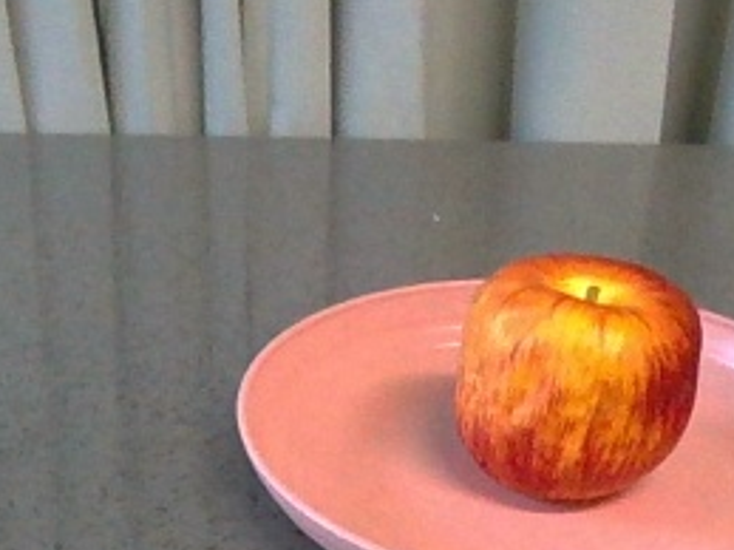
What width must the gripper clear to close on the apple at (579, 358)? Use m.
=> 0.065
